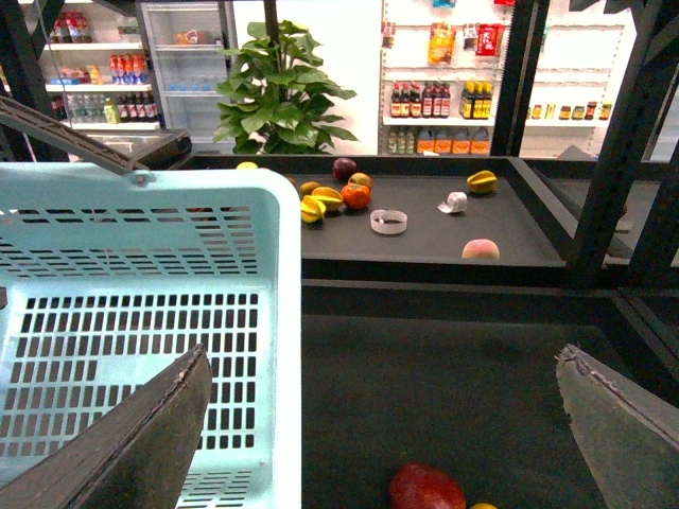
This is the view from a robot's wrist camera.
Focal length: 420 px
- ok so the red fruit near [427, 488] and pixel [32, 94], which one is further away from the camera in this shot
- pixel [32, 94]
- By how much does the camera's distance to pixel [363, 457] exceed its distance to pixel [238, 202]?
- roughly 0.240 meters
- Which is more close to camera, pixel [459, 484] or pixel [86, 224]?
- pixel [86, 224]
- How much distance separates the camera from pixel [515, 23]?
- roughly 1.546 meters
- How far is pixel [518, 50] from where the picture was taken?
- roughly 1.572 meters
